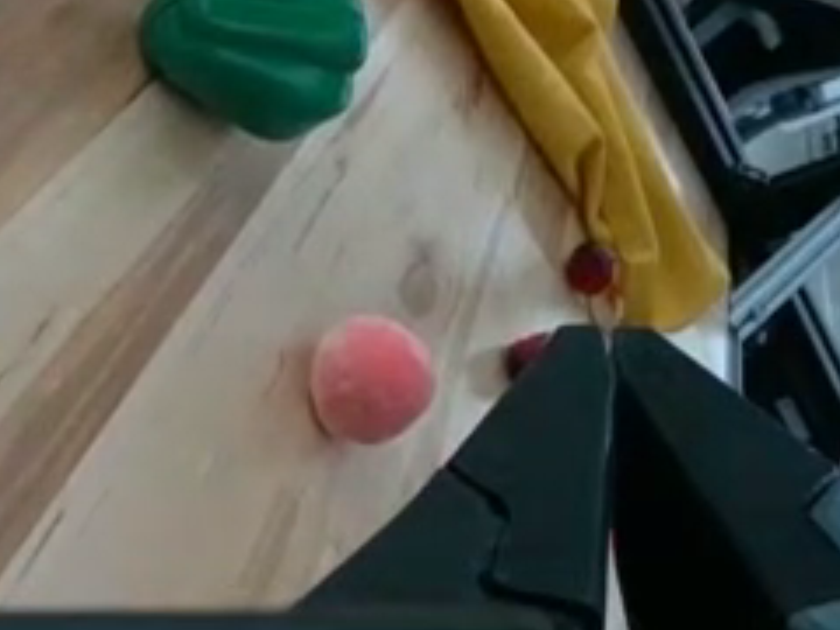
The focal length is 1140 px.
For a 80 millimeters opening, is the red ball at (369, 372) narrow enough? Answer yes or no.
yes
How far is the red ball at (369, 372) from me, looking through this camera? Tell me briefly.
302 millimeters, roughly.
